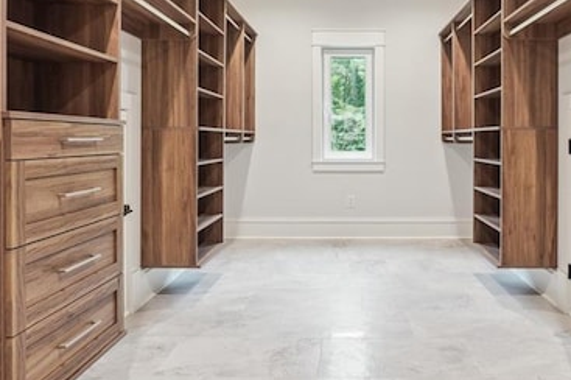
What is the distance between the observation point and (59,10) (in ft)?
7.04

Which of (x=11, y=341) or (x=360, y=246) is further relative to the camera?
(x=360, y=246)

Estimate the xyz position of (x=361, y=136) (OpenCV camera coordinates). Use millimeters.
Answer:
(879, -617, 5365)

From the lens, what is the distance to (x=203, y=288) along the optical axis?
3.76 meters

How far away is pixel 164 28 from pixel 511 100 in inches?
91.4

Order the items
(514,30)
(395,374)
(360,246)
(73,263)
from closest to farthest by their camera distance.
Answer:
(73,263) → (395,374) → (514,30) → (360,246)

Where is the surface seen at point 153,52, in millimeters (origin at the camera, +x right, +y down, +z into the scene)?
(-855, -915, 3229)

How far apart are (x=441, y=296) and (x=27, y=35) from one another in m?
2.88

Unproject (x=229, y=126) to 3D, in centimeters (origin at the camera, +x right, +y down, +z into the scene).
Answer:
(-50, -60, 453)

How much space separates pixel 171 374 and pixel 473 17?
3.21m

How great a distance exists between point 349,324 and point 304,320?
284 mm

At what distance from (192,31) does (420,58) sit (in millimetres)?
2846

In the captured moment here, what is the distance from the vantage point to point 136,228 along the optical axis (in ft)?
10.9

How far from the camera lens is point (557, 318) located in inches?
113

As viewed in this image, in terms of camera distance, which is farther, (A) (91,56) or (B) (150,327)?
(B) (150,327)

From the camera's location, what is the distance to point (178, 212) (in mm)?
3344

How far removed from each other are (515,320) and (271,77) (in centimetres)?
354

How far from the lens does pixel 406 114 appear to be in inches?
203

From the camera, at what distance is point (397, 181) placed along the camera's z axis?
5222 millimetres

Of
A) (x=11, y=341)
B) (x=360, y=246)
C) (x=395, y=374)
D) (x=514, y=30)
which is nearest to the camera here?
(x=11, y=341)

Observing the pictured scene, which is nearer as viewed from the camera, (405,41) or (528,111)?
(528,111)

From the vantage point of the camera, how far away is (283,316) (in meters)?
3.10

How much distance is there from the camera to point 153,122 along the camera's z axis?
329cm
